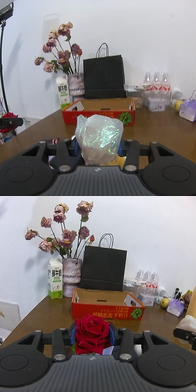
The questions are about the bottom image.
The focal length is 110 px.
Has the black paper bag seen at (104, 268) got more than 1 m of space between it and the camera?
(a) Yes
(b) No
b
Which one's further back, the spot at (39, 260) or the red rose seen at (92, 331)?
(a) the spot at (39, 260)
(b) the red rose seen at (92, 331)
a
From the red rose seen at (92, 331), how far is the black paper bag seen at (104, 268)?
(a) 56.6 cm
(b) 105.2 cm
a
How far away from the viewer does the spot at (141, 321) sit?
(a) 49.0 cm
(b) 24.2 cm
a
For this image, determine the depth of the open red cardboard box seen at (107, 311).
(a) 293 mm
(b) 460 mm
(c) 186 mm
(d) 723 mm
b
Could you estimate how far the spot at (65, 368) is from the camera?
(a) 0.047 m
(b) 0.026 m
a
